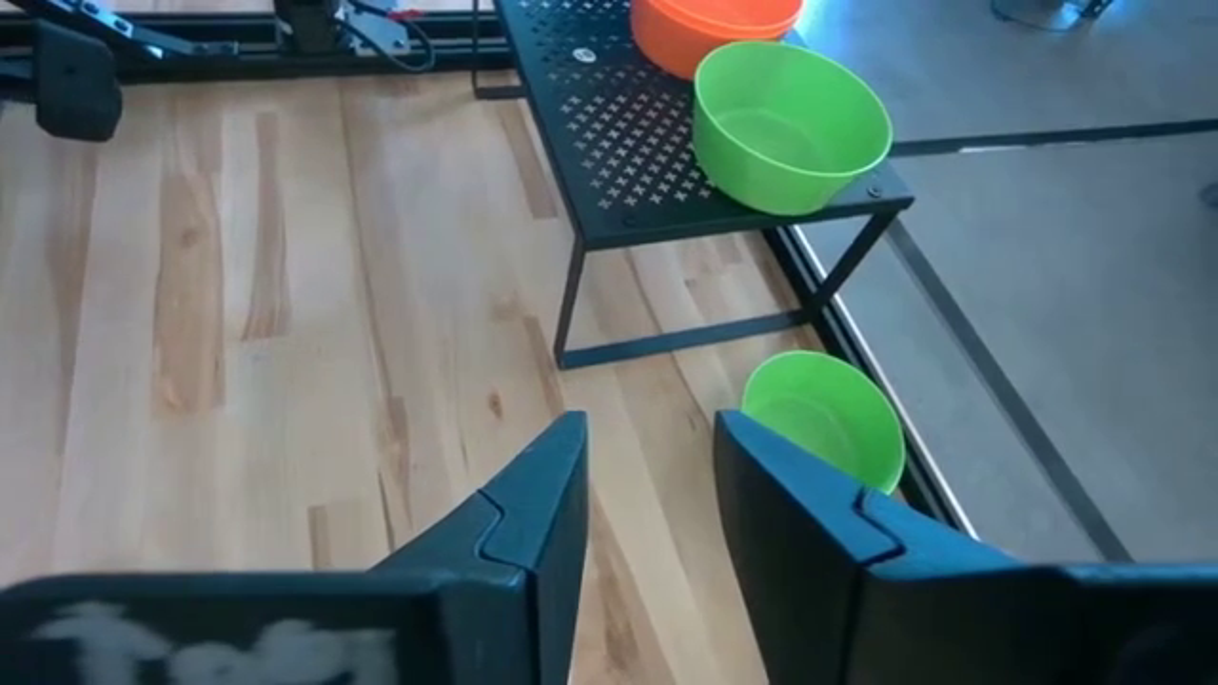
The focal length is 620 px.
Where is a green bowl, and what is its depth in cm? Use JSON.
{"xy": [792, 126], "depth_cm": 41.0}
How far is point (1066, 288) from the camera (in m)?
1.91
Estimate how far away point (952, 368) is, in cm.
164.2
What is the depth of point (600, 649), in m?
0.37
